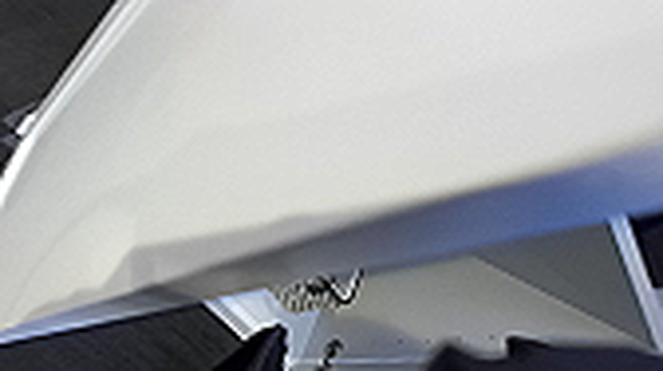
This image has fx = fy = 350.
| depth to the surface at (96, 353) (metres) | 0.636 |
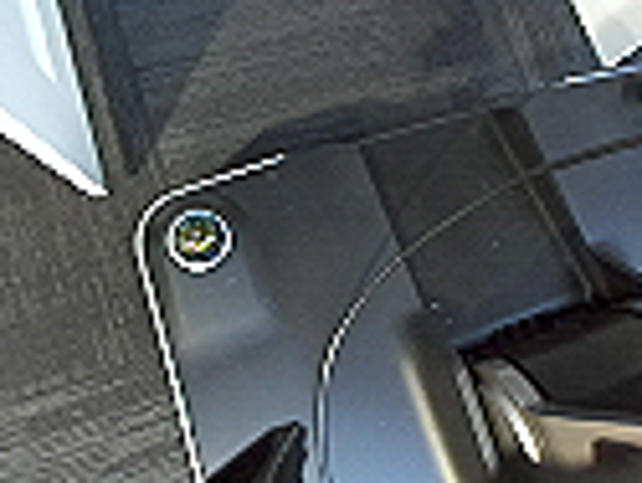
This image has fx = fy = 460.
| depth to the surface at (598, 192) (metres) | 0.471 |
